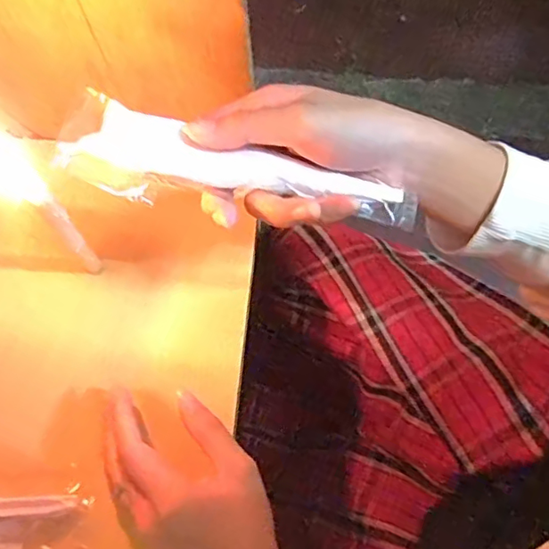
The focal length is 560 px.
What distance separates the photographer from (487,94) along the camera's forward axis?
44.90 inches

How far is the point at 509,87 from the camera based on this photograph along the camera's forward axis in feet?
3.691

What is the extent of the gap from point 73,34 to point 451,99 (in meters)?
0.972

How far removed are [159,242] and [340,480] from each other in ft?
0.936

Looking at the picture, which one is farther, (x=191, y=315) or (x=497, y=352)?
(x=497, y=352)

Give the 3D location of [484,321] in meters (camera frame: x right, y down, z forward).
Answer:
(0.185, 0.041, 0.493)

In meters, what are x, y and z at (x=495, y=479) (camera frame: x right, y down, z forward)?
(0.169, 0.158, 0.429)

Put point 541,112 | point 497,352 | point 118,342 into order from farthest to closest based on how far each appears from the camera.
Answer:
point 541,112, point 497,352, point 118,342

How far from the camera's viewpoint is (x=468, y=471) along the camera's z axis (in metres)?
0.446

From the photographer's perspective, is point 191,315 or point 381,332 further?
point 381,332

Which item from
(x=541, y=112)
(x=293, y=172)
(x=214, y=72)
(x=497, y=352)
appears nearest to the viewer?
(x=293, y=172)

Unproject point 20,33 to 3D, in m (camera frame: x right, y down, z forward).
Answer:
(-0.160, -0.152, 0.353)

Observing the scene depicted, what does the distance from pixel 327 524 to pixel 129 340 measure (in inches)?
10.23

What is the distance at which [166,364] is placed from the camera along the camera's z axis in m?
0.405

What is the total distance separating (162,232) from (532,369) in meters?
0.315

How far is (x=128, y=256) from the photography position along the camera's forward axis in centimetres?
43.3

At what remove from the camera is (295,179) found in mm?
294

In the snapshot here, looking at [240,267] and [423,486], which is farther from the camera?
[423,486]

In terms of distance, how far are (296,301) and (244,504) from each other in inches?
9.34

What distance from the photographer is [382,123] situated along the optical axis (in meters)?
0.290

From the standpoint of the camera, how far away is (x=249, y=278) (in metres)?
0.419

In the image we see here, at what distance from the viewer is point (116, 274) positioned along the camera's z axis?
1.401 ft

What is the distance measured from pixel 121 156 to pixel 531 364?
358 millimetres
